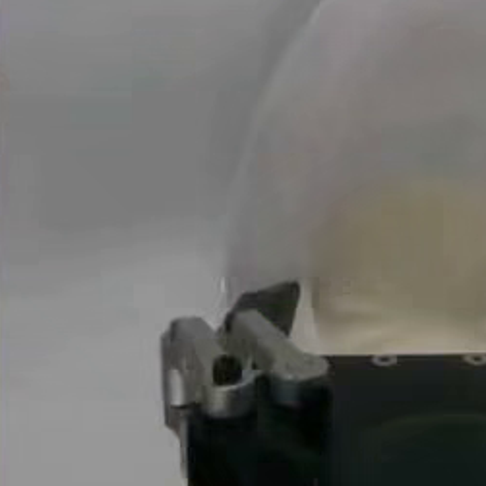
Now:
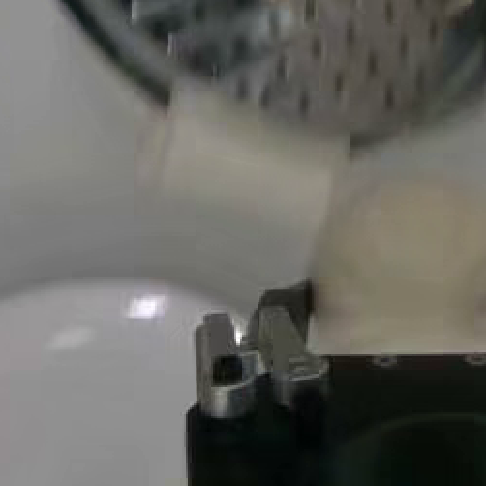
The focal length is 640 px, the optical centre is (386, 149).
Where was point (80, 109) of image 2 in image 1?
out of view
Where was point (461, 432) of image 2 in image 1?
on the gripper
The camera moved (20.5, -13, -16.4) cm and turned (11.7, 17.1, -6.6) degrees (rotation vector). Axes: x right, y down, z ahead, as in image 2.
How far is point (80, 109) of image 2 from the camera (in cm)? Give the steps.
Match in image 1: out of view, so can't triangulate
Depth by eye ≈ 44.7 cm
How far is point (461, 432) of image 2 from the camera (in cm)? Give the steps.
Match in image 1: it moves with the camera, so can't triangulate
Depth by eye ≈ 13.4 cm
